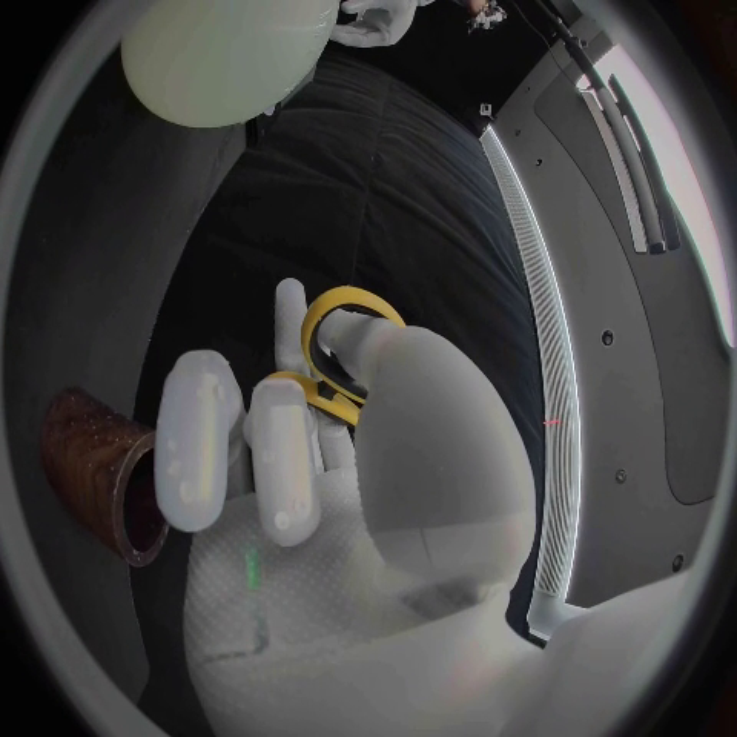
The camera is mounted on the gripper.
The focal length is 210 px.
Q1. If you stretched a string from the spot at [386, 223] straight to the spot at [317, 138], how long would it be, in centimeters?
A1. 48.2 centimeters.

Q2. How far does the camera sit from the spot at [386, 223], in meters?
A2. 0.762 meters.

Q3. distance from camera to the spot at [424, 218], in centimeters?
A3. 87.4 centimeters.

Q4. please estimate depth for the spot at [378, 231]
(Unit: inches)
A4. 29.0 inches.

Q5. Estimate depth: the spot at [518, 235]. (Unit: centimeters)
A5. 128.6 centimeters.

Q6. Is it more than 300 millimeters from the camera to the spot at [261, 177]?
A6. Yes.

